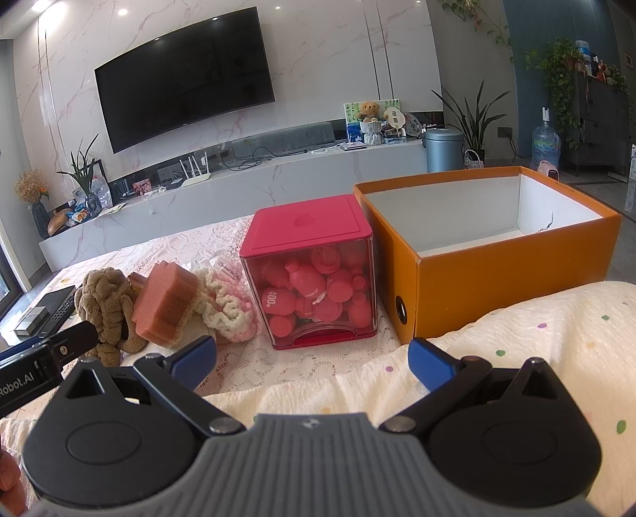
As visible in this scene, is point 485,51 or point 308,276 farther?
point 485,51

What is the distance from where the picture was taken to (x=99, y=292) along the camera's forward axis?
0.285 m

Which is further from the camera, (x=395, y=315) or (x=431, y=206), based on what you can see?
(x=431, y=206)

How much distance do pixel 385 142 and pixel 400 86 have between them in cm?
44.8

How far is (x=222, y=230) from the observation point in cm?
65.3

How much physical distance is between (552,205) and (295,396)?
0.412m

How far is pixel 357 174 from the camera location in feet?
5.790

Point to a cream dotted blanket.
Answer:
(536, 342)

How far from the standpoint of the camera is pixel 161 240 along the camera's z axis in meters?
0.686

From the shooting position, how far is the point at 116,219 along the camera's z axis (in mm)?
1756

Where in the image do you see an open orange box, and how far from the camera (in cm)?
(497, 259), 20.6 cm

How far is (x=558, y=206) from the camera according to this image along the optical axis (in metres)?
0.304

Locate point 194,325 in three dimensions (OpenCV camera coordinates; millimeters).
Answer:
(-118, 57, 279)

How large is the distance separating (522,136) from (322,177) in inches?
69.26

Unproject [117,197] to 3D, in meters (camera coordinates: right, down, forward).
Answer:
(-1.531, -0.554, 1.925)

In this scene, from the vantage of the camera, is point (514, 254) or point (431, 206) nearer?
point (514, 254)

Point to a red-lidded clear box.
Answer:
(314, 275)

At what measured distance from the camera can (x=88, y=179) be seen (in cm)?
168.6

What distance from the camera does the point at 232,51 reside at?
56.31 inches

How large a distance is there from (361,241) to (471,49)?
7.606 feet
